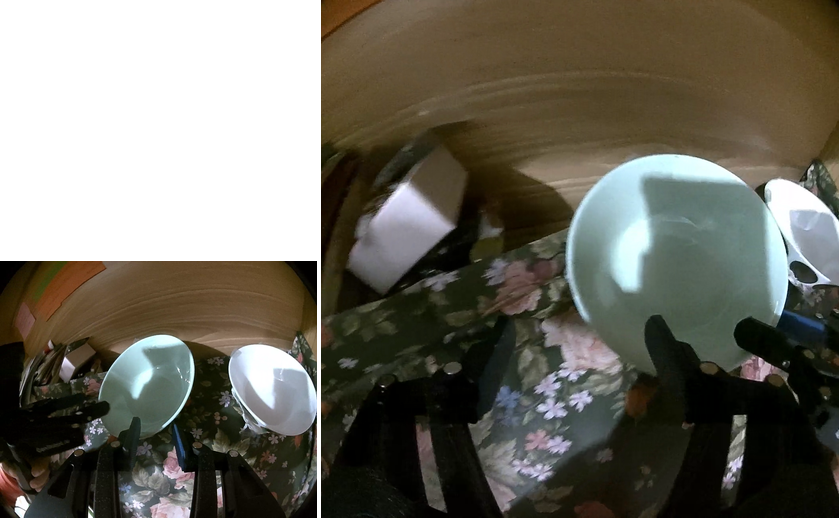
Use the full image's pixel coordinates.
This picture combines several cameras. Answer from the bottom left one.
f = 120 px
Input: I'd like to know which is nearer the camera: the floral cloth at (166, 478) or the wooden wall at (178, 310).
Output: It's the floral cloth.
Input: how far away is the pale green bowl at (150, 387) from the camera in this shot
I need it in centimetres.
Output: Approximately 19.2 centimetres.
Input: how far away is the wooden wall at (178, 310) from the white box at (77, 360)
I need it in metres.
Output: About 0.196 metres.
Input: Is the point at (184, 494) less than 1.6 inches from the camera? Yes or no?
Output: no
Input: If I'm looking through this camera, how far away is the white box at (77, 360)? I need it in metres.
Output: It's 0.193 metres away.
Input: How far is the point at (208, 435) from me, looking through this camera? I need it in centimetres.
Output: 13.0 centimetres.
